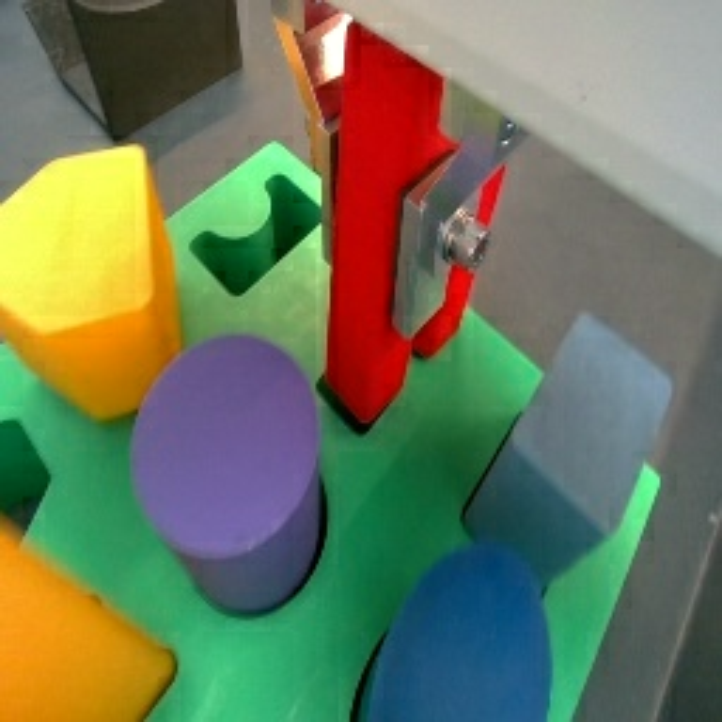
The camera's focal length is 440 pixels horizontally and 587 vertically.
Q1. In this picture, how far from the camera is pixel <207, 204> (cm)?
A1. roughly 22.9 cm

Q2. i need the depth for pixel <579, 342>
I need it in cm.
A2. roughly 14.0 cm

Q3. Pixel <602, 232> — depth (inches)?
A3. roughly 12.3 in

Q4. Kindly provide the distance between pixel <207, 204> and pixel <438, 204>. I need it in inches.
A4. roughly 6.1 in

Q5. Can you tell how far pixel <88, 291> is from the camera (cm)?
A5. roughly 13.6 cm

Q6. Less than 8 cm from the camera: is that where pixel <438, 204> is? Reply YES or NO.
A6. NO

